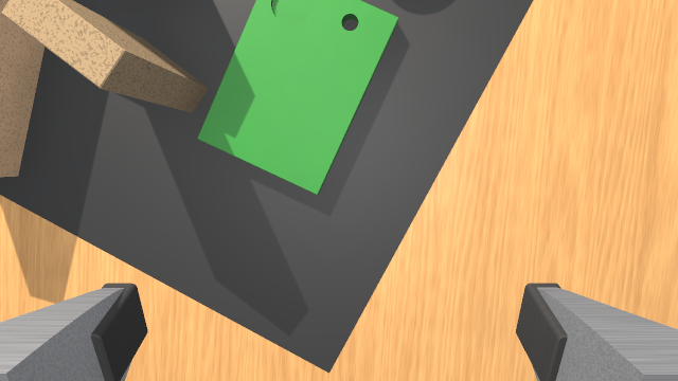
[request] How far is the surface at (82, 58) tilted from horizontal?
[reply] Roughly 0°.
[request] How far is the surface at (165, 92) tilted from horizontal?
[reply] Roughly 90°.
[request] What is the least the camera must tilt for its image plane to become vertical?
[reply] Roughly 84°.
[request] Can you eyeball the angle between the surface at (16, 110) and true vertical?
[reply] Roughly 0°.
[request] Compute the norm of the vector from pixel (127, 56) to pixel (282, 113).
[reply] Roughly 0.15 m.
